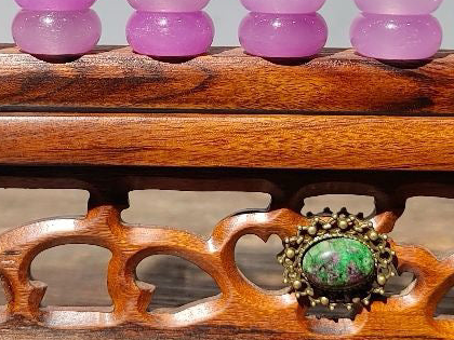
In this image, the depth of the speckled green stone brooch is roughly 300 mm.
Relative to the camera, the point at (208,167) sits at a depth of 301 mm.
Taking depth into account, the speckled green stone brooch located at (337,260) and the point at (446,174) are 29 mm apart.
The z-distance from the camera to the point at (254,73) is 302 mm.
